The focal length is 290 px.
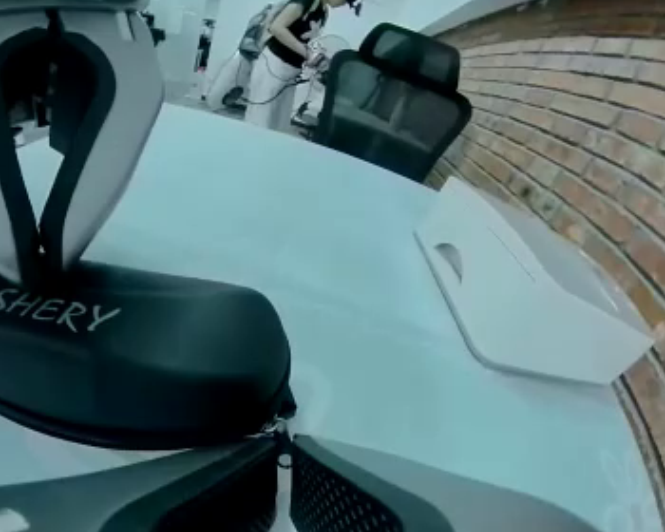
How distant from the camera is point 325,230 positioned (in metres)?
0.281

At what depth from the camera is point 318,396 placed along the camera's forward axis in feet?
0.458

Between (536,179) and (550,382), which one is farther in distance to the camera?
(536,179)

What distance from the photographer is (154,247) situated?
0.583 ft

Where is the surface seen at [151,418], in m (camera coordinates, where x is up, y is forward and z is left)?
(-0.042, 0.063, 0.050)

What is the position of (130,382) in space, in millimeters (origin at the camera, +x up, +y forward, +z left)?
(-31, 62, 54)

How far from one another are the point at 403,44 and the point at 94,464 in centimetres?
120.6

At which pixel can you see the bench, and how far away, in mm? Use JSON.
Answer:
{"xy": [337, 232], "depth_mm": 288}

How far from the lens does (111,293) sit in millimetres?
74

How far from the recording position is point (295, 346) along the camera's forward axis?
16.0 cm

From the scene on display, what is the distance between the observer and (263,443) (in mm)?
96

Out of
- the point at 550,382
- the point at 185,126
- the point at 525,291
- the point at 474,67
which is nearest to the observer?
the point at 525,291

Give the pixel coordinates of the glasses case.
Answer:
(109, 346)

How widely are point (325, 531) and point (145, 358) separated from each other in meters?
0.077

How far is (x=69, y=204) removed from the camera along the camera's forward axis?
0.065 metres

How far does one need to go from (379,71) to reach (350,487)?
1.145m

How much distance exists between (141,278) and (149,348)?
3.1cm

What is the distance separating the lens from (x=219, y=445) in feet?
0.282
